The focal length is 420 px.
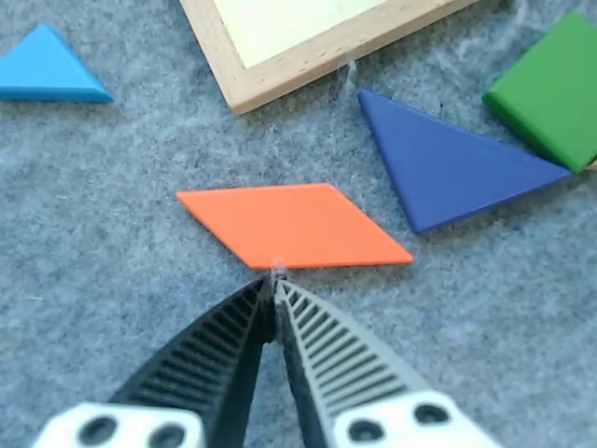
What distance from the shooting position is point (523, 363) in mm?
125

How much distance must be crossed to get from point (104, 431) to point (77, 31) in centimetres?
13.6

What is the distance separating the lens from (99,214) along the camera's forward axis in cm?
14.2

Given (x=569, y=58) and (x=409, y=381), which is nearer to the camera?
(x=409, y=381)

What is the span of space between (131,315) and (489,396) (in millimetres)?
113

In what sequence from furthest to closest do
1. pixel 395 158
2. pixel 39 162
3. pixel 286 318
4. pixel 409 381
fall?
pixel 39 162, pixel 395 158, pixel 286 318, pixel 409 381

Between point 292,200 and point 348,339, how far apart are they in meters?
0.05

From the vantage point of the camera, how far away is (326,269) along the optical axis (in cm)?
13.3

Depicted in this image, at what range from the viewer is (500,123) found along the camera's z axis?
13.1cm

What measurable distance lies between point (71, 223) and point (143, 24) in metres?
0.07

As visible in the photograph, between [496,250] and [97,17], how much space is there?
154 millimetres

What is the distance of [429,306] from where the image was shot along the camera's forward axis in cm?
12.9

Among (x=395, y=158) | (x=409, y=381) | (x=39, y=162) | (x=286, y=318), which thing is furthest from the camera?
(x=39, y=162)

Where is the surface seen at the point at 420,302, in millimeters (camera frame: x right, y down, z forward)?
(37, 24, 129)

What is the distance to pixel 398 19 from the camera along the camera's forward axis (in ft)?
0.41

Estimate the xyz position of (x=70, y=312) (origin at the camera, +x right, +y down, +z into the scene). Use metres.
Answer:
(-0.076, 0.029, 0.140)

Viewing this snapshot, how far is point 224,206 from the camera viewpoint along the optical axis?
0.13 meters

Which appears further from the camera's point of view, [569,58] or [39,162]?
[39,162]

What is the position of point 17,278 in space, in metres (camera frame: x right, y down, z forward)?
(-0.095, 0.019, 0.143)

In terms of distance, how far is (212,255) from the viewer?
137mm

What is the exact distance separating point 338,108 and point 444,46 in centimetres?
3.9

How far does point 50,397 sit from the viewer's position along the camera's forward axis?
13.9 centimetres

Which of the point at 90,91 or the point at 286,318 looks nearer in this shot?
the point at 286,318
